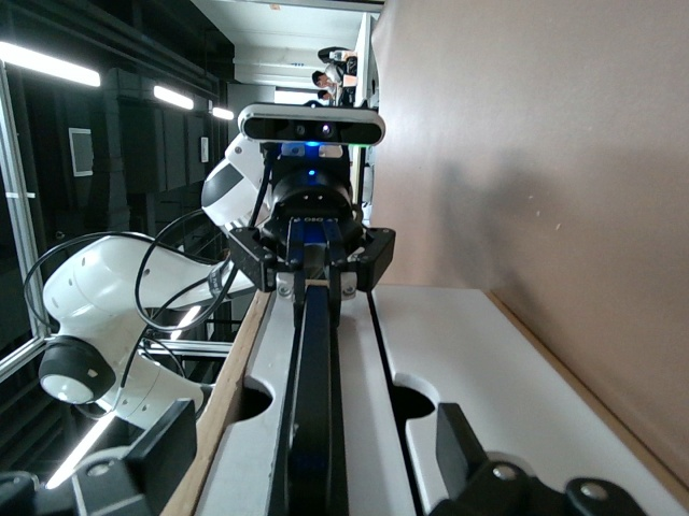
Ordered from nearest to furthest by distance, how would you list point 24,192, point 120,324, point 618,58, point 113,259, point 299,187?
1. point 618,58
2. point 299,187
3. point 113,259
4. point 120,324
5. point 24,192

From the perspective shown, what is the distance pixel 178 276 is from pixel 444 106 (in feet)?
1.366

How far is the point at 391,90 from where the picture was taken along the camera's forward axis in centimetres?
103.1

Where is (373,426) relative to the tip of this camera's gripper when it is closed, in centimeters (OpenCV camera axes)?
(2.2, 1.5, 2.2)

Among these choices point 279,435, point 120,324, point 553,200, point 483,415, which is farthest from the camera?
point 120,324

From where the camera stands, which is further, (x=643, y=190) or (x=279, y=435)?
(x=643, y=190)

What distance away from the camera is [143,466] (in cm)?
11.3

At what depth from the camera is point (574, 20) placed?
263 millimetres

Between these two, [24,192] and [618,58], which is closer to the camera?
[618,58]

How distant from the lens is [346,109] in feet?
1.004

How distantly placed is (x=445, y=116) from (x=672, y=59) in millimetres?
381

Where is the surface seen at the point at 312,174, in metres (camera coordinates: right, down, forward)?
(-0.027, -0.067, 0.331)

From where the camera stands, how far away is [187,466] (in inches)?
5.62

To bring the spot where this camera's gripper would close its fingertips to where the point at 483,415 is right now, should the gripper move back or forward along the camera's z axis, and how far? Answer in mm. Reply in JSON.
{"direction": "forward", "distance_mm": 30}

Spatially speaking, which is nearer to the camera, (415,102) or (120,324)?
(120,324)

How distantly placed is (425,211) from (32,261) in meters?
1.403

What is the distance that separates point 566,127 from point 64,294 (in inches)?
22.97

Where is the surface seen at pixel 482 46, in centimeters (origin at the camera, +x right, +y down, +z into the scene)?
(13.9, -21.8, 42.3)

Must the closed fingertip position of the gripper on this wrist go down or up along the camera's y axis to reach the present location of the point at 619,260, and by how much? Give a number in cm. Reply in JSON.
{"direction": "up", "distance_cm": 5.9}

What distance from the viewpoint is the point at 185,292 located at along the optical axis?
534 mm

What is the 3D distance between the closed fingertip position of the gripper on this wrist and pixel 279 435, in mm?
23

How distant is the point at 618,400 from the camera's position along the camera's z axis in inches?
8.26

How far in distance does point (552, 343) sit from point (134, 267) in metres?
0.473

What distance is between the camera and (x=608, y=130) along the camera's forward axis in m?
0.226

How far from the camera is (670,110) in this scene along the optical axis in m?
0.186

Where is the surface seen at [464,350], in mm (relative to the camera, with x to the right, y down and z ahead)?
(71, 55, 250)

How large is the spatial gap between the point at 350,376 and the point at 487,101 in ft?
1.038
